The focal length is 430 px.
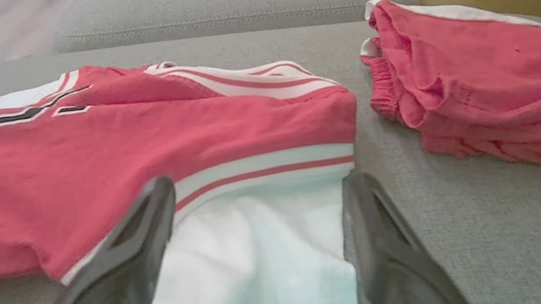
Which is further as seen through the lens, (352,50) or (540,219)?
(352,50)

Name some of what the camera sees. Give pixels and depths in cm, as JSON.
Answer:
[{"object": "sleeve", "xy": [263, 277], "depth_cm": 19.0}]

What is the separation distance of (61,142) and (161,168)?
5.9cm

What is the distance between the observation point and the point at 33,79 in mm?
376

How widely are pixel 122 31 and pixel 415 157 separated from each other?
470 millimetres

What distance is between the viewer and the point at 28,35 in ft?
5.054

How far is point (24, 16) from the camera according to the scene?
1725 millimetres

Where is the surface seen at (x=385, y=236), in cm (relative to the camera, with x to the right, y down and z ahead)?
(2.3, 1.7, 8.6)

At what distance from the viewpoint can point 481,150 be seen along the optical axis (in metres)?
0.250

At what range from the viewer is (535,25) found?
32.1 cm

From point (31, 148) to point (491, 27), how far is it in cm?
31.4

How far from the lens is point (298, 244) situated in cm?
20.2

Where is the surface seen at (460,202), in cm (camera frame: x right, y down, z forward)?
(9.9, 2.6, 22.8)

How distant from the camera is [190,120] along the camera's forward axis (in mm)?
236

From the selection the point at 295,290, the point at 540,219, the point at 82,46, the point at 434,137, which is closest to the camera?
the point at 295,290

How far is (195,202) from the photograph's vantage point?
0.727ft

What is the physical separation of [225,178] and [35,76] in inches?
10.18

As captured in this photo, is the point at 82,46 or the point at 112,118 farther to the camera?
the point at 82,46
